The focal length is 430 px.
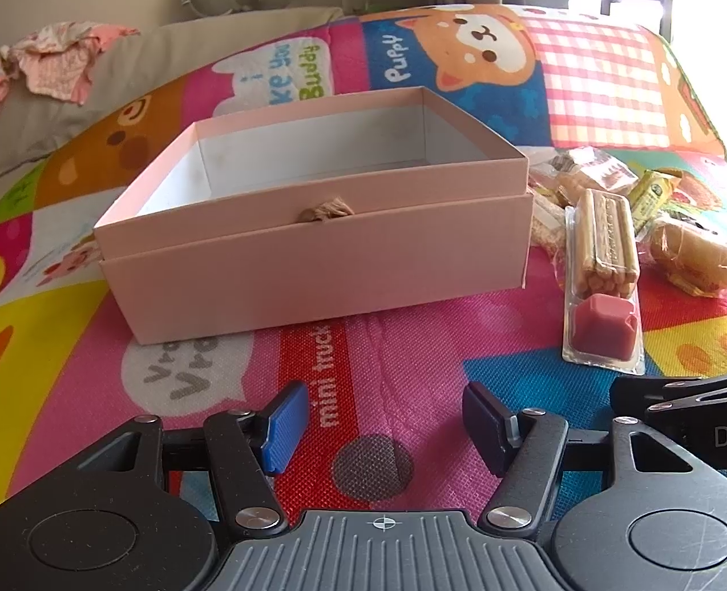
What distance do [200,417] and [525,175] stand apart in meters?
0.170

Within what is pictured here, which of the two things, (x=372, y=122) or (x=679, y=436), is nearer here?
(x=679, y=436)

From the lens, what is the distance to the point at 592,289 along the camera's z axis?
196 mm

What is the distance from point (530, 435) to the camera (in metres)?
0.086

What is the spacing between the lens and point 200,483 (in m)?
0.134

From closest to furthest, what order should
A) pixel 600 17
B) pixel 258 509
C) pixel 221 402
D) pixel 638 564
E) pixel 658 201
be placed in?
pixel 638 564 < pixel 258 509 < pixel 221 402 < pixel 658 201 < pixel 600 17

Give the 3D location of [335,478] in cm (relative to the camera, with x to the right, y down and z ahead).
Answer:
(-1.0, 6.4, 13.9)

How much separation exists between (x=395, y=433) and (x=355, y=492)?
3.0 centimetres

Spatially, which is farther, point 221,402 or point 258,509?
point 221,402

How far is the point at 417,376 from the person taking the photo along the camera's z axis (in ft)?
0.593

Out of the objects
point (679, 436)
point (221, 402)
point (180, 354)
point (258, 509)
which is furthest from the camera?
point (180, 354)

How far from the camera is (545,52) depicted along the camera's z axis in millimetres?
409

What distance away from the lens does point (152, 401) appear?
16.6 cm

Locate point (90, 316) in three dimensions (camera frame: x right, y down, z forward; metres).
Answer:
(-0.162, 0.013, 0.215)

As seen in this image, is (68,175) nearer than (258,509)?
No

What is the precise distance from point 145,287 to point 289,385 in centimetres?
9.1

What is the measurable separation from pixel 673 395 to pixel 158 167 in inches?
11.06

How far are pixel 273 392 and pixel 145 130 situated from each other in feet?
1.180

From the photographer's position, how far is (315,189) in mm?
164

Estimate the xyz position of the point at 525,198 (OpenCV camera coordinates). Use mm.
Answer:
(71, -42, 173)

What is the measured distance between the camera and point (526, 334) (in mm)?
200

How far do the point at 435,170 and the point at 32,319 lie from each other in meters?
0.259

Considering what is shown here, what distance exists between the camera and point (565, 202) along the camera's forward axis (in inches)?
11.30
